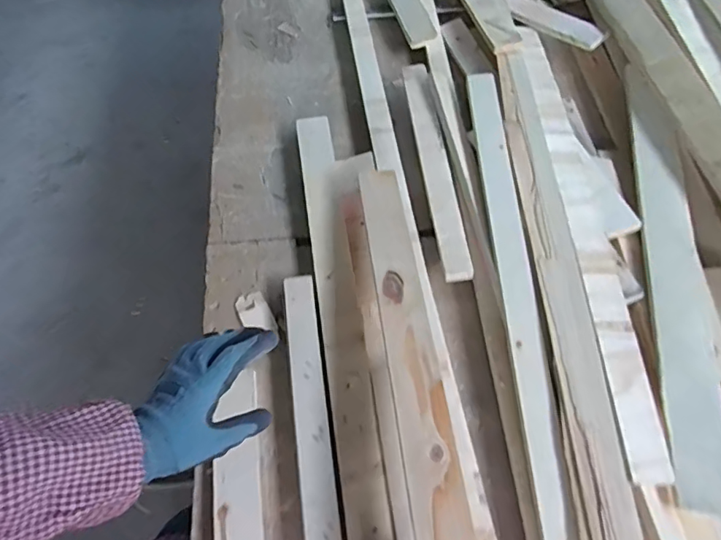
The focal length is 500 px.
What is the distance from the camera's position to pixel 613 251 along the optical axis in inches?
25.13

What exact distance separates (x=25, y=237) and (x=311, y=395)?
123.0cm

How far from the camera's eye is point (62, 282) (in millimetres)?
1329

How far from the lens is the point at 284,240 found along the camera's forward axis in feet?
2.30

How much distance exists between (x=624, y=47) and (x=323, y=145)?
525 mm

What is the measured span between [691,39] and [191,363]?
2.845 ft

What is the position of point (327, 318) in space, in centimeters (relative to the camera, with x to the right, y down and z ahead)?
(-4.1, 6.0, 61.5)

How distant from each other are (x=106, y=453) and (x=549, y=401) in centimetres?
43.4

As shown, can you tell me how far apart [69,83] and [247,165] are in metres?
1.29

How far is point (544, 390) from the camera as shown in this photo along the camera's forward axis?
55.2 cm

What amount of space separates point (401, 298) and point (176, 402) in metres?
0.26

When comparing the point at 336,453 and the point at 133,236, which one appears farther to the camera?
the point at 133,236

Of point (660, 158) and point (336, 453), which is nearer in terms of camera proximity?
point (336, 453)

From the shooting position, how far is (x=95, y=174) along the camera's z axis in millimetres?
1476

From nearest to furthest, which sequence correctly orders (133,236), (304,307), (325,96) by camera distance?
1. (304,307)
2. (325,96)
3. (133,236)

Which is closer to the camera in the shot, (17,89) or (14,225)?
(14,225)

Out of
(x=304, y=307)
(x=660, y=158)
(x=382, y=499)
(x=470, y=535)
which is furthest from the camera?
(x=660, y=158)

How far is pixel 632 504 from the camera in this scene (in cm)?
49.7

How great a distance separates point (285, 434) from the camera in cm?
57.5

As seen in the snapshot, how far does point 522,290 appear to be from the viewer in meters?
0.61

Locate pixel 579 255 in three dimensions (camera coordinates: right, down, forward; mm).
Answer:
(275, -19, 624)

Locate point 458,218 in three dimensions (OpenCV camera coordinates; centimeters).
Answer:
(13.3, -7.0, 67.3)

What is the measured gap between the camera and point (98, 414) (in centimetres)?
36.4
